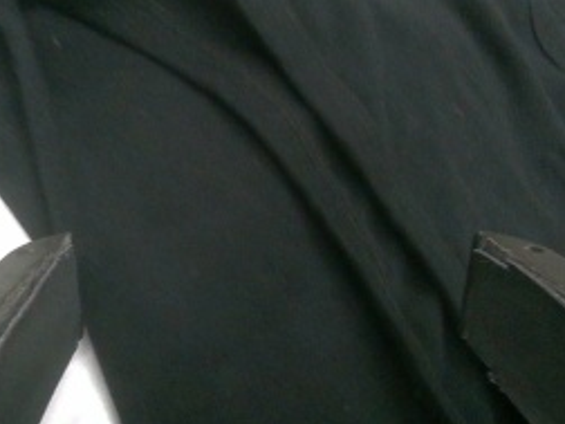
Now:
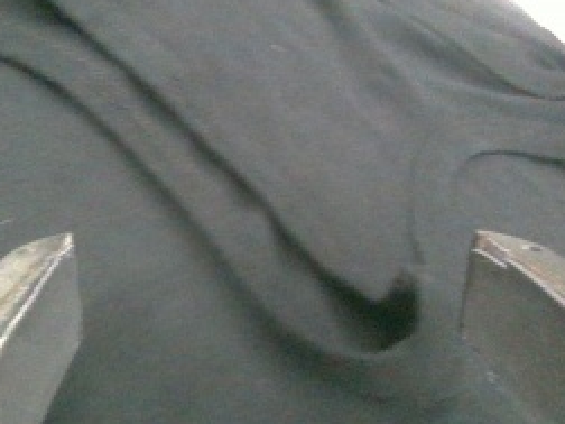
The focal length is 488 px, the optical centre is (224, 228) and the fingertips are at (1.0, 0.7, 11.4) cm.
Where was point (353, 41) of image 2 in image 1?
[527, 111]
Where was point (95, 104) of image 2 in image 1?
[285, 153]
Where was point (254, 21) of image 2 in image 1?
[438, 78]
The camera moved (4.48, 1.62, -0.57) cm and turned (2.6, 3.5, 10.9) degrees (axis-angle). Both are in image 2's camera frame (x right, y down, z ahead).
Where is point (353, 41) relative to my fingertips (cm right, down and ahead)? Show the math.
Same point in image 1: (527, 111)
Lens distortion: small
Corrected for the turn = (527, 111) rotated by (-2.6, -3.5, -10.9) degrees = (460, 88)
Disparity in x = 460 − 353 = 107 px
Pixels from centre = 460 − 224 = 236 px
Depth = (focal length × move right − pixels from centre × move ahead) / disparity = (488 × 4.48 − 236 × (-0.57)) / 107 = (2186.24 − (-134.52)) / 107 = 2320.76 / 107 = 21.7 cm
Right of the camera = (x − centre x) × depth / focal length = (353 − 224) × 21.7 / 488 = 5.7 cm
Down from the camera = (y − centre y) × depth / focal length = (41 − 228) × 21.7 / 488 = -8.3 cm
Offset = (right, down, depth) − fingertips = (5.7, -8.3, 21.7) − (1.0, 0.7, 11.4) = (4.7, -9.0, 10.3) cm
Between the fingers? no
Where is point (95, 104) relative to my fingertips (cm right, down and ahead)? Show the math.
Same point in image 1: (285, 153)
Lens distortion: small
Corrected for the turn = (285, 153) rotated by (-2.6, -3.5, -10.9) degrees = (242, 168)
Disparity in x = 242 − 95 = 147 px
Pixels from centre = 242 − 224 = 18 px
Depth = (focal length × move right − pixels from centre × move ahead) / disparity = (488 × 4.48 − 18 × (-0.57)) / 147 = (2186.24 − (-10.26)) / 147 = 2196.5 / 147 = 14.9 cm
Right of the camera = (x − centre x) × depth / focal length = (95 − 224) × 14.9 / 488 = -3.9 cm
Down from the camera = (y − centre y) × depth / focal length = (104 − 228) × 14.9 / 488 = -3.8 cm
Offset = (right, down, depth) − fingertips = (-3.9, -3.8, 14.9) − (1.0, 0.7, 11.4) = (-4.9, -4.5, 3.5) cm
Between the fingers? no
